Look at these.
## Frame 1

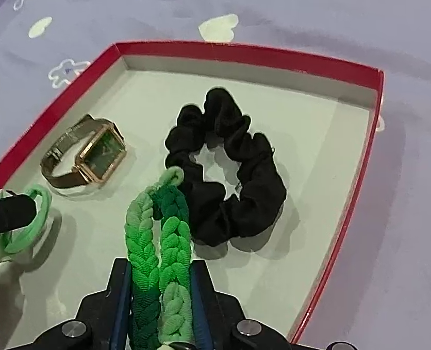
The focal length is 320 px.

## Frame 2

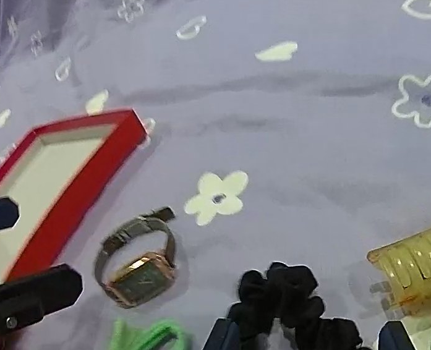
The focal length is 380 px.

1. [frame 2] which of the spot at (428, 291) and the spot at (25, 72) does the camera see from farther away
The spot at (25, 72).
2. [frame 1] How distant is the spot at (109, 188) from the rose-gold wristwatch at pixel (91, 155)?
~2.3 cm.
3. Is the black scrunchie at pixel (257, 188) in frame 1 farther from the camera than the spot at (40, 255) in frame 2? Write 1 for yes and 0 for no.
0
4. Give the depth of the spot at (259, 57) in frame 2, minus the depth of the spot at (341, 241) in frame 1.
21.8 cm.
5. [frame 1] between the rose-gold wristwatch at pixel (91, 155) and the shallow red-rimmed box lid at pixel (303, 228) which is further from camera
The rose-gold wristwatch.
